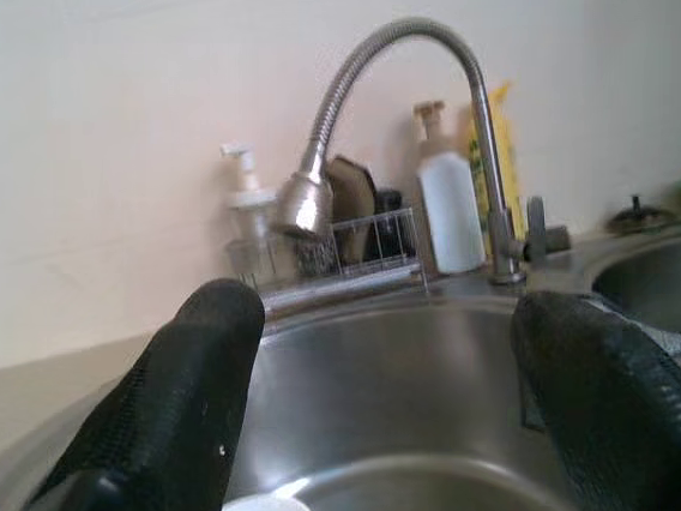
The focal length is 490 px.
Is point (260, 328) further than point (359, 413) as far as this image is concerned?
No

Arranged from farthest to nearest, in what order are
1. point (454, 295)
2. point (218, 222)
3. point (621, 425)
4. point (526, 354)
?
point (218, 222) > point (454, 295) > point (526, 354) > point (621, 425)

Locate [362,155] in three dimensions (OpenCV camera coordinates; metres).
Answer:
(0.026, -0.118, 0.576)

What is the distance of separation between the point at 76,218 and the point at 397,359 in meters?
0.395

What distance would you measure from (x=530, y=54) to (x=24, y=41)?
1.862 feet

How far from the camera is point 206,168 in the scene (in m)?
0.565

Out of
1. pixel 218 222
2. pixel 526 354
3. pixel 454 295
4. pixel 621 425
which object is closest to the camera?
pixel 621 425

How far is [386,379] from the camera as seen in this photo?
1.606 ft

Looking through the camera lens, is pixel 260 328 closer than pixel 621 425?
No

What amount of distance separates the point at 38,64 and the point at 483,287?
1.754 feet

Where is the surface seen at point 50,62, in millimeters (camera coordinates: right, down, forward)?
(-317, -211, 541)

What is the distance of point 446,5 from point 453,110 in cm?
12.0

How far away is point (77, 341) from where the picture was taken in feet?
1.919

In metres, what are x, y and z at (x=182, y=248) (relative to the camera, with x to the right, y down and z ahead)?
(-0.184, -0.008, 0.576)

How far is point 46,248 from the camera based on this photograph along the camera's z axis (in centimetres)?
56.7

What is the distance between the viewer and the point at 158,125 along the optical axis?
557 mm

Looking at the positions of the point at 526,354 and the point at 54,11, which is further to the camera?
the point at 54,11

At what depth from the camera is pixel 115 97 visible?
1.806ft

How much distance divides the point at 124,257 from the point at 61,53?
0.762 feet

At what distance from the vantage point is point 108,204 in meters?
0.565

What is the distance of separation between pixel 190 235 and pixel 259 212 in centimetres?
10.1

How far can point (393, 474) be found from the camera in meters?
0.486

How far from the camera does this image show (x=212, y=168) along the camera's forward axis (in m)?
0.565
